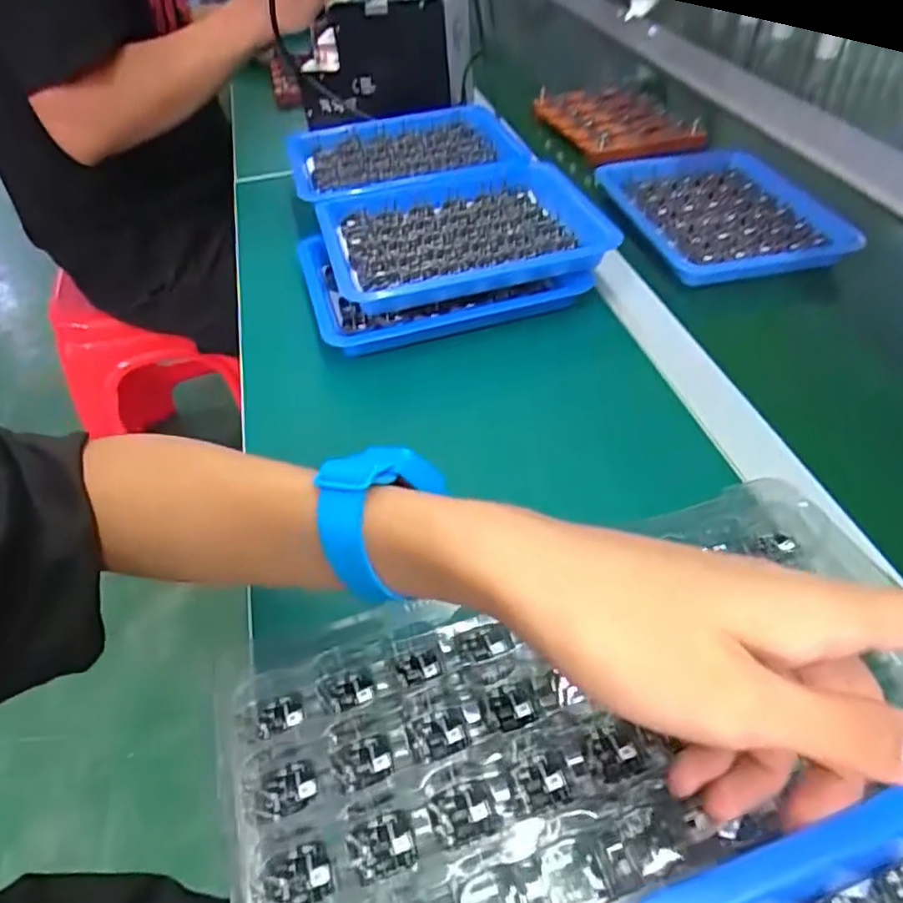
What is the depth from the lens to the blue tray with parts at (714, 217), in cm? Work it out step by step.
Edge pixels: (595, 172), (865, 243)
True span parallel to the image plane ~ 26.6 cm
Apparent span = sqrt((865 - 595)**2 + (243 - 172)**2) = 279 px
Focal length ~ 640 px
Depth = focal length * true span / apparent span = 640 * 26.6 / 279 = 61.0 cm
